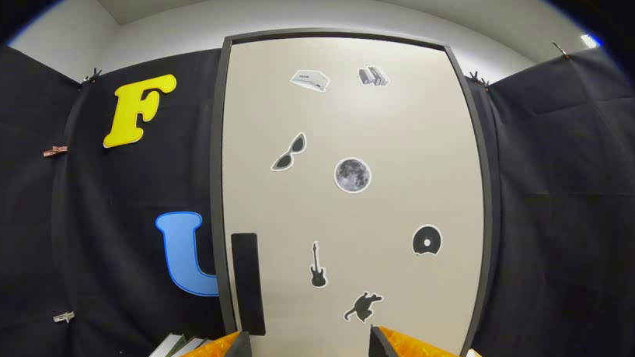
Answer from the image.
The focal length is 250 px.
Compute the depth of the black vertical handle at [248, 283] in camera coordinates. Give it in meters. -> 0.25
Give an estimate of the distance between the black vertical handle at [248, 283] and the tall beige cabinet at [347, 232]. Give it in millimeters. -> 127
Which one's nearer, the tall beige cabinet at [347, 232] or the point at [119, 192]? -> tall beige cabinet at [347, 232]
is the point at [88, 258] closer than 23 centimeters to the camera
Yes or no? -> no
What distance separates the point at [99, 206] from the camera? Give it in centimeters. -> 62
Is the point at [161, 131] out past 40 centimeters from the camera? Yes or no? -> yes
